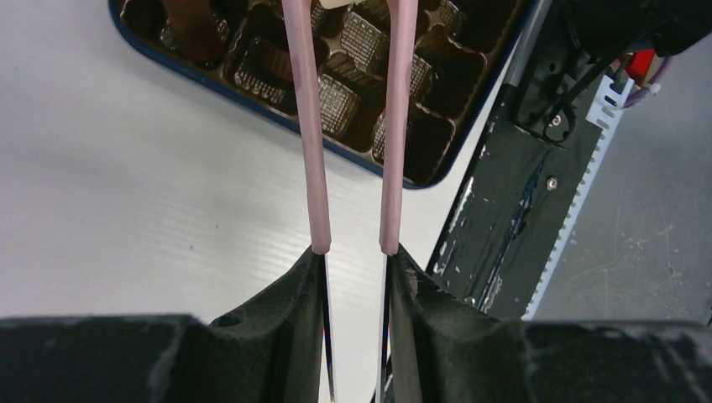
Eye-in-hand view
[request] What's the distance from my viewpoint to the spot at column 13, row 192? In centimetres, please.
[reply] 19.3 centimetres
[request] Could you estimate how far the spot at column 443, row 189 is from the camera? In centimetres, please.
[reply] 28.4 centimetres
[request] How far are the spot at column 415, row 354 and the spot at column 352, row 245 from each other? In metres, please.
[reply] 0.205 metres
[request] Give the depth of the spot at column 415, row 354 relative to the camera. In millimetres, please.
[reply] 64 millimetres
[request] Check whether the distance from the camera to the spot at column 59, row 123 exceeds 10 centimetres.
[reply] yep
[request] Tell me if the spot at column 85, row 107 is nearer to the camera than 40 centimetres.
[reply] yep
